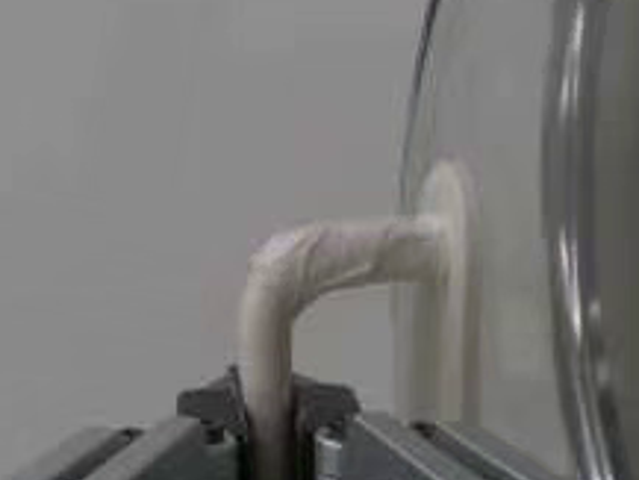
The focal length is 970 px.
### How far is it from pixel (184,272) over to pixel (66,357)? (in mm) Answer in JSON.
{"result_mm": 77}

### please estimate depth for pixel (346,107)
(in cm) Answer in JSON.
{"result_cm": 50.7}

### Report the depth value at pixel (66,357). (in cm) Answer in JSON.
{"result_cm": 50.7}

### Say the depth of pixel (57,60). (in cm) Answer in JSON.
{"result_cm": 48.6}

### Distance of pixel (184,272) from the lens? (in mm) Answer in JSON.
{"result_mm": 508}

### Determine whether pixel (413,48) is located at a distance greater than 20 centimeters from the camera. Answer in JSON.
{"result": true}

